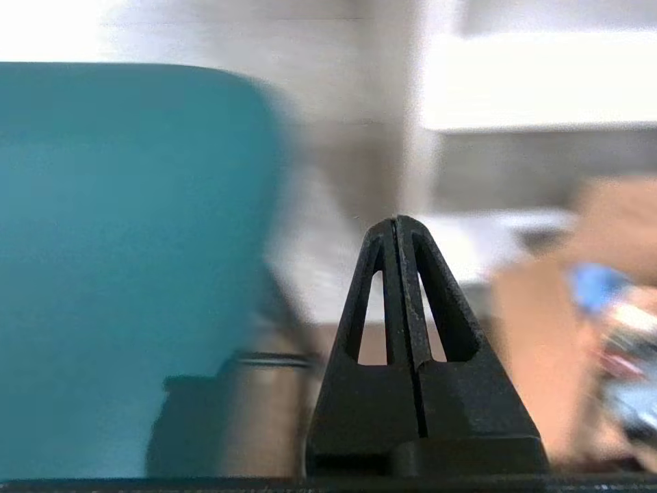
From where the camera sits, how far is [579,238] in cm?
66.0

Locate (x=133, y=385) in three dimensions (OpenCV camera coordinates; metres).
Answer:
(-0.075, 0.054, 0.177)

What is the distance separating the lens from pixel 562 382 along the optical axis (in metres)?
0.567

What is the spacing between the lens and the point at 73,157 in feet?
0.834

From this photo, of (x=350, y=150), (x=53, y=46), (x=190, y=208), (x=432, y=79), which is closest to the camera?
(x=190, y=208)

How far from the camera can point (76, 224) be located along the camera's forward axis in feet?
0.732

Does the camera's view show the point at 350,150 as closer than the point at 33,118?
No

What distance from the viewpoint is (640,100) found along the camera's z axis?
495 millimetres

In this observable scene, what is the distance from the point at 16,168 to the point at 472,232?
0.725m

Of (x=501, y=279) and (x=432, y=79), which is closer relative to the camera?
(x=432, y=79)

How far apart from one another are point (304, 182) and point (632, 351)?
0.764m

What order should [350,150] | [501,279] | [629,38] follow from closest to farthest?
[629,38]
[501,279]
[350,150]

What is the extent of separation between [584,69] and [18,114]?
1.925 feet

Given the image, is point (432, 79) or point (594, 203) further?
point (594, 203)

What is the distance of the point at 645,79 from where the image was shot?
1.697ft

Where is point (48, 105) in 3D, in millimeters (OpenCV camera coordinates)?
(-169, -86, 282)

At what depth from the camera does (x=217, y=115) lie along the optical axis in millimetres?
288

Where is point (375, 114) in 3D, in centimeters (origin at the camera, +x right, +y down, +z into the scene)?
(13.4, -36.9, 123.8)

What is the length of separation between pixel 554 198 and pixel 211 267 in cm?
82.4

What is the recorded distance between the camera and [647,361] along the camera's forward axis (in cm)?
60.3

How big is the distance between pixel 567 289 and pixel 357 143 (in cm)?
69.7

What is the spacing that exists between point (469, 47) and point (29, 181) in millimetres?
529

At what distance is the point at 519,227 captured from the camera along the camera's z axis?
2.691 ft
